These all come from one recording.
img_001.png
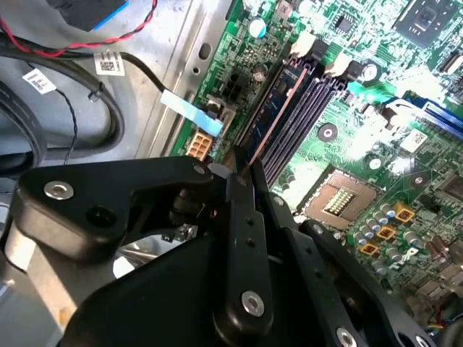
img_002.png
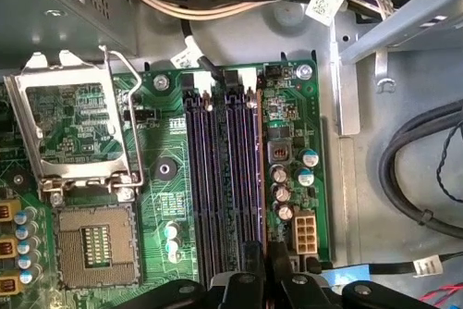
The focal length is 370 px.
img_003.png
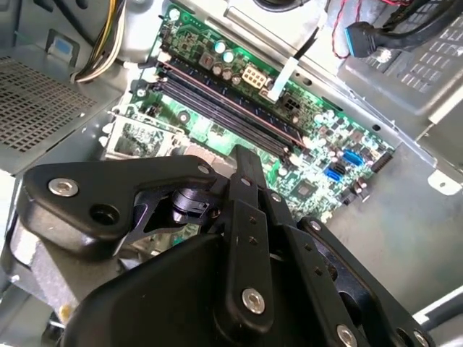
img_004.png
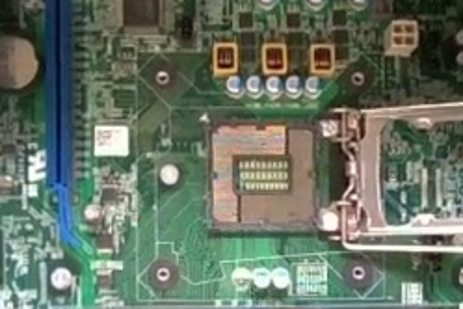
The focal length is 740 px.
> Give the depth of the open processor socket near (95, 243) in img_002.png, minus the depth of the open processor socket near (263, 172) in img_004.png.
-0.098m
